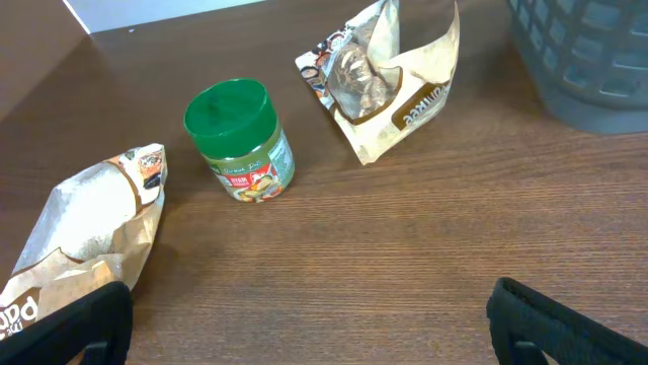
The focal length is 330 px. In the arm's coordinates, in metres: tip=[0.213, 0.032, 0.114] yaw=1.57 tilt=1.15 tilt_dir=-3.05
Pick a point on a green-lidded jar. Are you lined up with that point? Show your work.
Green-lidded jar: at (239, 140)
Spot straight below the gripper: below the image
Offset right in the image ≈ -0.072 m
Offset up in the image ≈ 0.136 m
Image right, in the arm's axes = (cos(yaw), sin(yaw)) = (cos(1.57), sin(1.57)) = (0.001, 1.000)
Image up, in the arm's axes = (-sin(yaw), cos(yaw)) = (-1.000, 0.001)
Move = offset right × image right + offset up × image up = -0.072 × (0.001, 1.000) + 0.136 × (-1.000, 0.001) = (-0.136, -0.072) m
Target = tip + move = (0.213, 0.032) + (-0.136, -0.072) = (0.077, -0.040) m
Distance to move = √((-0.136)² + (-0.072)²) = 0.154 m
Lined up (within 0.02 m)? 0.154 ≥ 0.02, so no
